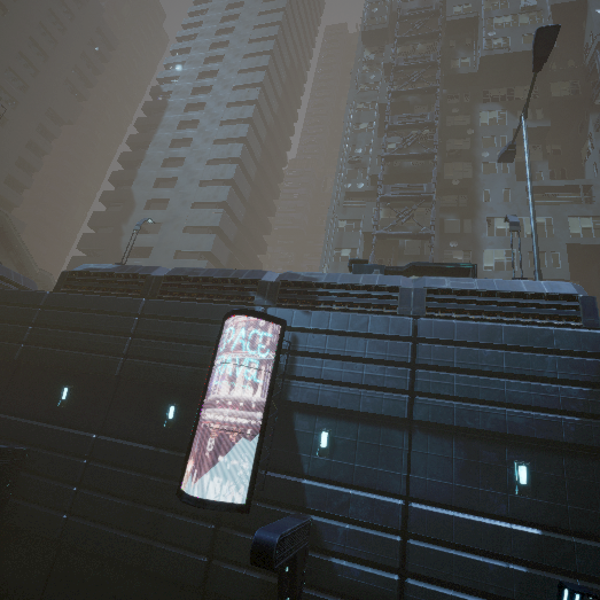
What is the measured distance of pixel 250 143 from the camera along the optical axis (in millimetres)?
42260

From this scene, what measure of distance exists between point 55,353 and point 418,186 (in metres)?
27.2

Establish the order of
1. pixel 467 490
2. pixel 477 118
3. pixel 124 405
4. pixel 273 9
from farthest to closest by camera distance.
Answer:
pixel 273 9, pixel 477 118, pixel 124 405, pixel 467 490

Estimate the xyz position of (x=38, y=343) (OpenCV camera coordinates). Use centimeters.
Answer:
(-1251, 205, 1763)

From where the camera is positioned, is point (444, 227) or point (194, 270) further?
point (444, 227)

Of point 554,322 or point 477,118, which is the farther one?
point 477,118

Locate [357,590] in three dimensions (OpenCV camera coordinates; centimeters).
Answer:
(165, 832, 1079)

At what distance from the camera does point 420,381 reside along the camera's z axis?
12.6 m

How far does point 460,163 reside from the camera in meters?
32.6

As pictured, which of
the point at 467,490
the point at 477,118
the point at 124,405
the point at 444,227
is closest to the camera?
the point at 467,490

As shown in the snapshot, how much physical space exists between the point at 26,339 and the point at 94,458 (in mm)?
7670

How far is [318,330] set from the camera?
1431 cm

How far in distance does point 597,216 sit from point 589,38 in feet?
58.4

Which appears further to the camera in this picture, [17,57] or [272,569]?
[17,57]

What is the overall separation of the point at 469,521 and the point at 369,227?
2331cm

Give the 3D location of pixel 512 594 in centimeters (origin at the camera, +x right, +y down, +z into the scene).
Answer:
(560, 777, 991)

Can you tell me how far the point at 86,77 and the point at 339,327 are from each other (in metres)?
65.0

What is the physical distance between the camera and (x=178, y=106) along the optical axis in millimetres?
46552

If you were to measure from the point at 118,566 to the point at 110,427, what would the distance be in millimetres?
4775

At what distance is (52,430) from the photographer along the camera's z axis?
50.8 feet

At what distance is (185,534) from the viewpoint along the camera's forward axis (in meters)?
12.6

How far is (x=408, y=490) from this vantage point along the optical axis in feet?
38.7

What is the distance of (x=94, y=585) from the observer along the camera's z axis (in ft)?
42.2
